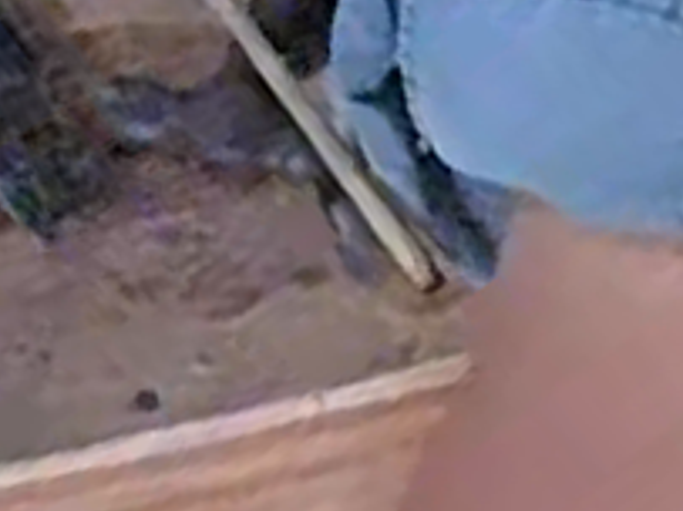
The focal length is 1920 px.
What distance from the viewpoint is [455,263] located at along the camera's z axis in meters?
0.420

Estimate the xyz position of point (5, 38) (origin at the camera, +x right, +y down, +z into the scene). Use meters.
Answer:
(-0.079, -0.051, 0.473)

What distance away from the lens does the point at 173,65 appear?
469 millimetres

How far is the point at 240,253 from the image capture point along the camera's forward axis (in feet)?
1.448

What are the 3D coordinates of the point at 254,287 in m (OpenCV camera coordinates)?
(-0.019, 0.007, 0.438)

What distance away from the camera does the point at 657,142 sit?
1.080ft

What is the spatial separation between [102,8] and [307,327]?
4.15 inches

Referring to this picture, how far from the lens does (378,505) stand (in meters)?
0.466

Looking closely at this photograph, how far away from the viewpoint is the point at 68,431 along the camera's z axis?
16.63 inches

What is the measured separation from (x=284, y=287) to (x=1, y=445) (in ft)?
0.231

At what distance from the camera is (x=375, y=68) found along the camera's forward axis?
0.421 meters

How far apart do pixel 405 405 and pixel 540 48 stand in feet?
0.377

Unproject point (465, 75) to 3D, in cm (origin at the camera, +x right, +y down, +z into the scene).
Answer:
(2.4, -3.4, 36.8)

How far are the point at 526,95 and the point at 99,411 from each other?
12.8 cm

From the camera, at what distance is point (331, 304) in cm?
43.2

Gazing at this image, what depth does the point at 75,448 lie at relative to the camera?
1.380 ft
